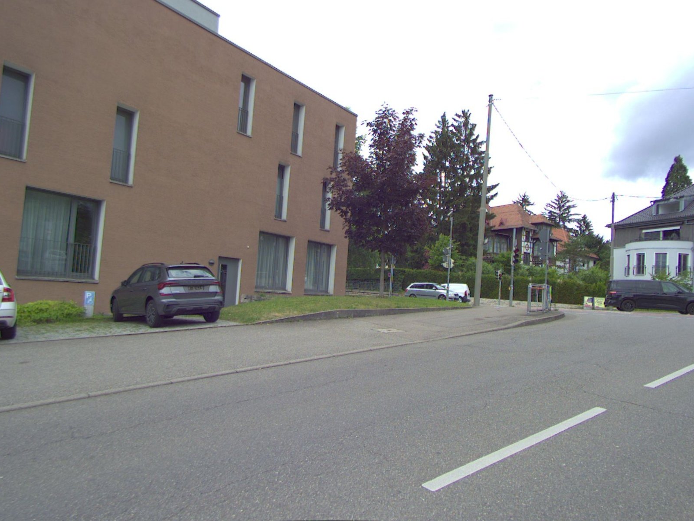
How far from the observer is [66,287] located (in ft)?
43.2

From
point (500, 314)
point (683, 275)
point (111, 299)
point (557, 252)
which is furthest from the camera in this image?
point (557, 252)

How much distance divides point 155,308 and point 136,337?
177cm

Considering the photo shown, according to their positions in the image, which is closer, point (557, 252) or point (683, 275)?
point (683, 275)

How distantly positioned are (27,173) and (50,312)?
158 inches

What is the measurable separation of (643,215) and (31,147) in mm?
59705

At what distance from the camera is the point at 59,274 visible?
13.2m

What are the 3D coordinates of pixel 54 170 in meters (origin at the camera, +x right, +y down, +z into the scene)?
(-8.97, -2.64, 12.83)

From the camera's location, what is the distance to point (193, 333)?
894cm

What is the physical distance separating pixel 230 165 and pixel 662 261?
4965cm

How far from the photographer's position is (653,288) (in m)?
25.8

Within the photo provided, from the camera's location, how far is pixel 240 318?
1114 cm

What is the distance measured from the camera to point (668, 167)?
7911cm

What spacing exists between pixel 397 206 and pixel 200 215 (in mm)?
7840

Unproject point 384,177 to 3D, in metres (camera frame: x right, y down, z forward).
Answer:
(1.45, -3.12, 16.83)

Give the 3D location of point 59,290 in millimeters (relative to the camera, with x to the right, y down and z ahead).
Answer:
(-8947, 888, 12981)

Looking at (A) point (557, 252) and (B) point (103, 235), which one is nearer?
(B) point (103, 235)

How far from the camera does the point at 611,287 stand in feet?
87.4

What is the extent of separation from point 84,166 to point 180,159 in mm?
3429

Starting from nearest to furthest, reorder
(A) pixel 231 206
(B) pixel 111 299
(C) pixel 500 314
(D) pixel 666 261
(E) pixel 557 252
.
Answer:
(B) pixel 111 299
(C) pixel 500 314
(A) pixel 231 206
(D) pixel 666 261
(E) pixel 557 252

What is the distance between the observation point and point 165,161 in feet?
51.2

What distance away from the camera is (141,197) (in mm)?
14909
